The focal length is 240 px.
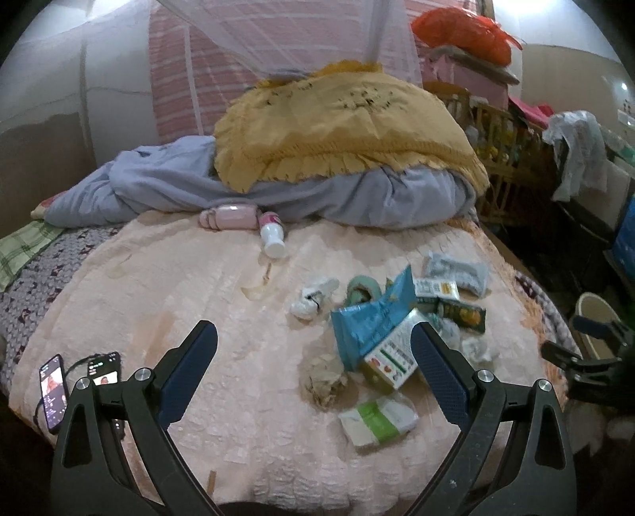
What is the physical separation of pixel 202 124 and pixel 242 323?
1.425 m

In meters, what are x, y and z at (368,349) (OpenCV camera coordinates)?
(0.060, 0.100, 0.252)

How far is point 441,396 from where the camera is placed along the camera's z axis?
0.077 m

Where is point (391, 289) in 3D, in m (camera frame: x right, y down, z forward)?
(0.091, 0.036, 0.277)

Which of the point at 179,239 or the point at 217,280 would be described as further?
the point at 179,239

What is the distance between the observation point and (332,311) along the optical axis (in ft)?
0.814

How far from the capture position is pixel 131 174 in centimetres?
59.9

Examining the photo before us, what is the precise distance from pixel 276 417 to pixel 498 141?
4.392 feet

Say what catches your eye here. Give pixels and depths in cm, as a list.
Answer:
- blue snack bag [373, 318]: 25.8 cm
- small carton [391, 357]: 24.2 cm
- grey blanket [158, 187]: 56.8 cm
- crumpled brown tissue [323, 381]: 24.7 cm
- green-white packet [377, 421]: 20.9 cm
- pink bedspread [158, 286]: 40.5 cm

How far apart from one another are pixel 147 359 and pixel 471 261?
0.597 m

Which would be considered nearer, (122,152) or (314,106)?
(314,106)

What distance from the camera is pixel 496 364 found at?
0.243 meters

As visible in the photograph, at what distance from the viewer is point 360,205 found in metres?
0.509

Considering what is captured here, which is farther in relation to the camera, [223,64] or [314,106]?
[223,64]

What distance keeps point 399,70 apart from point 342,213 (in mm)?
580

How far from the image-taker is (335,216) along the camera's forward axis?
0.535 m

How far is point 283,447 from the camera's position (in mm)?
202

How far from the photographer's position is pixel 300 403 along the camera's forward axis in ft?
0.820
